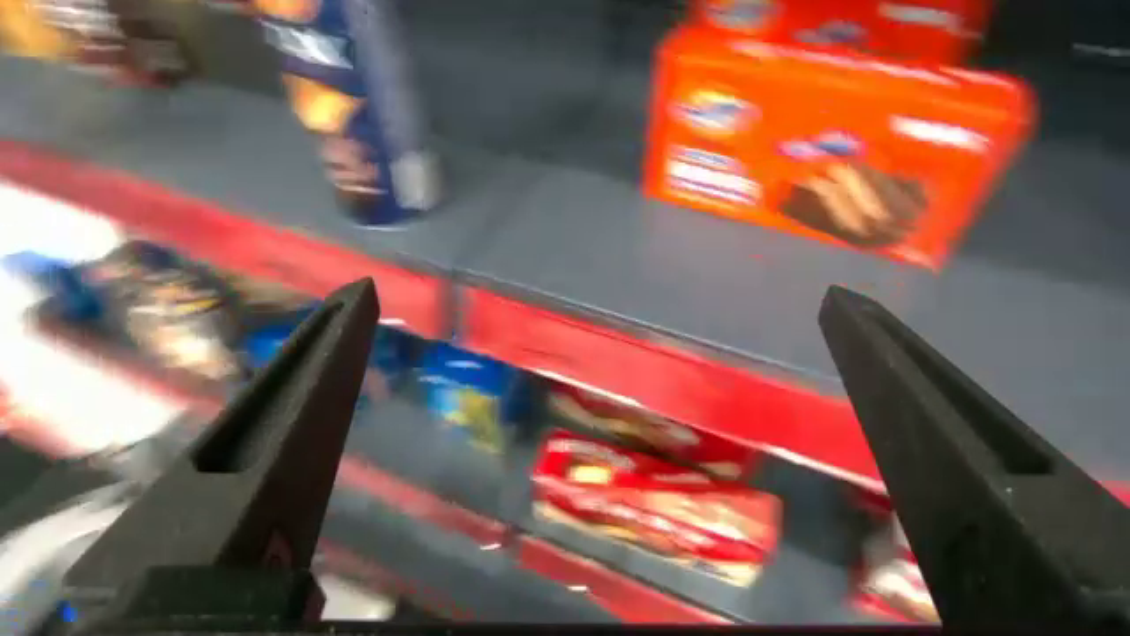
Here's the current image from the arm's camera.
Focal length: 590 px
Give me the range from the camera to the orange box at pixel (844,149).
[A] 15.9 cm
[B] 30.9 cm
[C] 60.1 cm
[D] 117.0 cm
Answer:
B
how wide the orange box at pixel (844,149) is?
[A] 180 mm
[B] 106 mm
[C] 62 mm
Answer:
B
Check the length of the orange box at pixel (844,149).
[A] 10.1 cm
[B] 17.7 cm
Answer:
B
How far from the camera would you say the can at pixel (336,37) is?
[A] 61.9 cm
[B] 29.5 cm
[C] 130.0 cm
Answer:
B
